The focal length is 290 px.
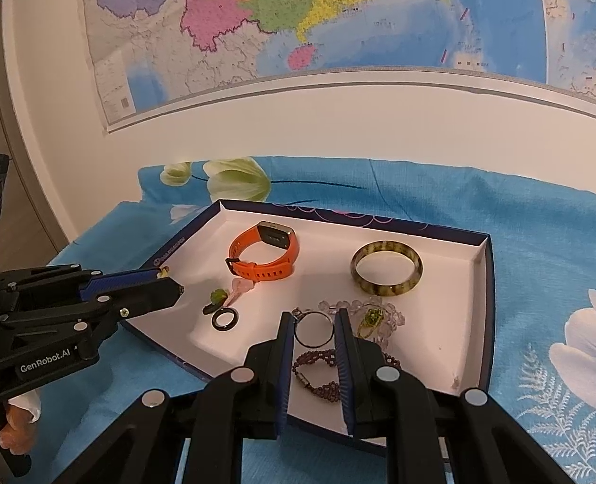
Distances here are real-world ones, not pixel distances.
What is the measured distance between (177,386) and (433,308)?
201 mm

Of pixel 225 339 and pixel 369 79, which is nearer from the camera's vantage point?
pixel 225 339

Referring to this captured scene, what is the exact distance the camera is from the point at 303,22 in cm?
26.1

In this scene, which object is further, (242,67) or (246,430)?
(242,67)

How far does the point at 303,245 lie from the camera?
0.29 meters

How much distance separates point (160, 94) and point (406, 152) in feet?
1.32

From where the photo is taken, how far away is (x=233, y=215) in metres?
0.34

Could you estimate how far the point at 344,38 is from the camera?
257mm

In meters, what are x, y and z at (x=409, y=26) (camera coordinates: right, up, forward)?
(0.110, 0.221, 0.219)

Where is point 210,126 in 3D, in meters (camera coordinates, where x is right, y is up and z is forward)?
(-0.136, 0.177, 0.407)

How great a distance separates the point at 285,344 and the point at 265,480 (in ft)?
0.35

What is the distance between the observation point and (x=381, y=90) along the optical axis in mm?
279

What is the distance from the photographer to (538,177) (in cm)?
24.0

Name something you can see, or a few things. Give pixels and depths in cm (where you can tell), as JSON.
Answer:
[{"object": "tiny green charm", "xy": [217, 296], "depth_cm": 23.5}, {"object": "thin metal ring", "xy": [312, 344]}]

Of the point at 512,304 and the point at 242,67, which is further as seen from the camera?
the point at 242,67

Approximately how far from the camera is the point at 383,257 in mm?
252

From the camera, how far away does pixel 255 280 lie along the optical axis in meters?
0.26

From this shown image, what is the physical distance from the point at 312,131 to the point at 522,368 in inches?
13.11
